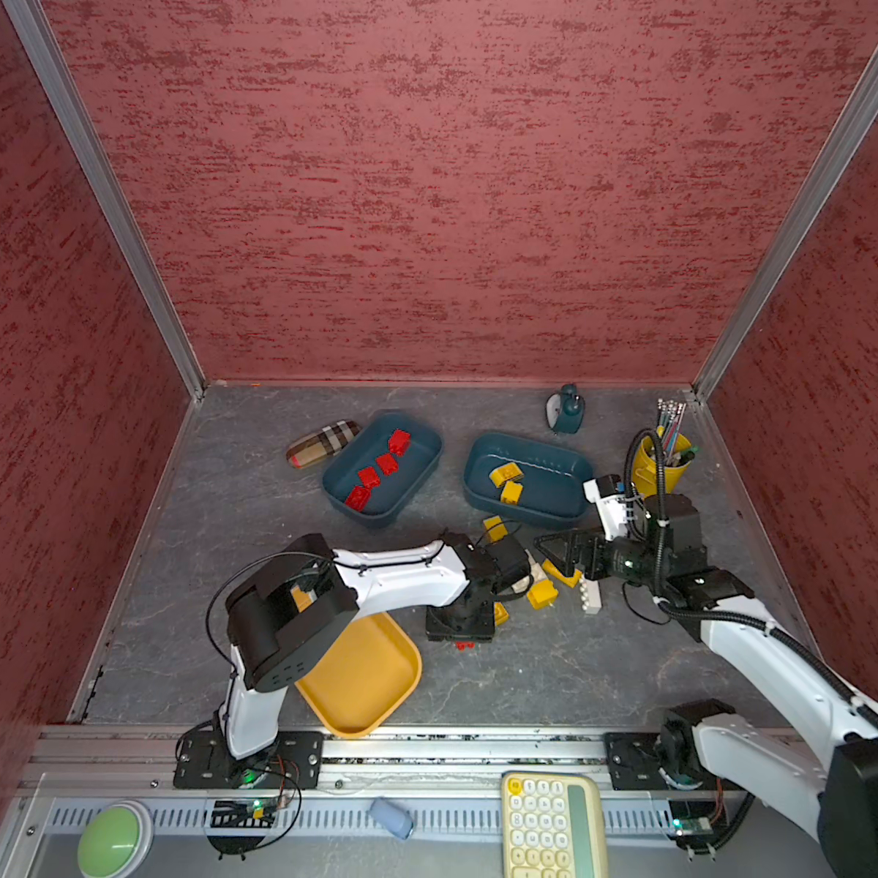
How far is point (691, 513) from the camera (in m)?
0.65
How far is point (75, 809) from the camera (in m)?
0.71
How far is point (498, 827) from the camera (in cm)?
70.4
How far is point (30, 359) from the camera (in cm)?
75.4
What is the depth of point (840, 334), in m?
0.88
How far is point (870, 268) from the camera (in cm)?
82.1
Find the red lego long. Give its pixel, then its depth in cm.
(358, 495), 101.9 cm
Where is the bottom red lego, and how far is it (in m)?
(399, 441), 1.107 m
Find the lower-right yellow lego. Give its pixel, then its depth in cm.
(543, 593), 90.0 cm
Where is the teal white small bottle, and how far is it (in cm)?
(565, 410), 110.3 cm
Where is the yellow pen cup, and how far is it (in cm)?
(646, 466), 98.3 cm
